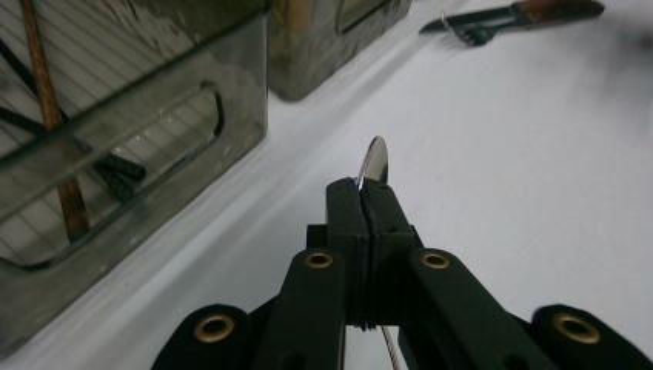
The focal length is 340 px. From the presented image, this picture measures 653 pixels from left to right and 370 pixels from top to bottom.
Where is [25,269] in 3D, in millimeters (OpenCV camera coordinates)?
(-92, 26, 101)

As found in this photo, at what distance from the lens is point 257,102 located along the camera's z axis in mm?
159

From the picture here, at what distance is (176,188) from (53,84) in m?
0.114

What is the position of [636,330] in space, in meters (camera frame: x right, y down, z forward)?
(0.151, 0.071, 0.162)

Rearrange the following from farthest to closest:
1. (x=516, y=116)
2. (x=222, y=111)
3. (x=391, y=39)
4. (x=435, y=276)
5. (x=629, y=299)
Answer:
1. (x=391, y=39)
2. (x=516, y=116)
3. (x=629, y=299)
4. (x=222, y=111)
5. (x=435, y=276)

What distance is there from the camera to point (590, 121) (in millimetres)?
239

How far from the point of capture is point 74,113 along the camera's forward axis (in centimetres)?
17.8

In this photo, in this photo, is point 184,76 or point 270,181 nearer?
point 184,76

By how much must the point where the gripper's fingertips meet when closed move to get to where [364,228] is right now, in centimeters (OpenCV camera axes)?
(0.0, 0.3, -3.1)

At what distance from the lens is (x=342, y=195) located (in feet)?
0.329

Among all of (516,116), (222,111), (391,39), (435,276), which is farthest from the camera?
(391,39)

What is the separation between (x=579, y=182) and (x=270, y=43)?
20.4cm

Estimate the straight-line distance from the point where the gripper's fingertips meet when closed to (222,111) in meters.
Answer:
0.070

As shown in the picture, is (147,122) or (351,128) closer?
(147,122)

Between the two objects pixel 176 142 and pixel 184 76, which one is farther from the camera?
pixel 176 142

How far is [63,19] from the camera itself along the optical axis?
8.40 inches

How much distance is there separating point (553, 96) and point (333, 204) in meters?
0.238

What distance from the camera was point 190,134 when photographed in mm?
182

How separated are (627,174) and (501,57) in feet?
0.393

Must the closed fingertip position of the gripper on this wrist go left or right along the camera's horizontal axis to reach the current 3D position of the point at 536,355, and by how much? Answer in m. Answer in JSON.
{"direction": "right", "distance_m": 0.021}

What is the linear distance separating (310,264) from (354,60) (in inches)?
7.69

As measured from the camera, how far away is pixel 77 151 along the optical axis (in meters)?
0.091

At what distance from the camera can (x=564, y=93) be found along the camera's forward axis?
25.1 centimetres

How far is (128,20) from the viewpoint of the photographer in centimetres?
20.7

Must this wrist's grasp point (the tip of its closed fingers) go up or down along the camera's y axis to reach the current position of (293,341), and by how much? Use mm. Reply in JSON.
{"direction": "down", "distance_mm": 16}

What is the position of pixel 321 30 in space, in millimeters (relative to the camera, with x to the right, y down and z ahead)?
(-3, -81, 175)
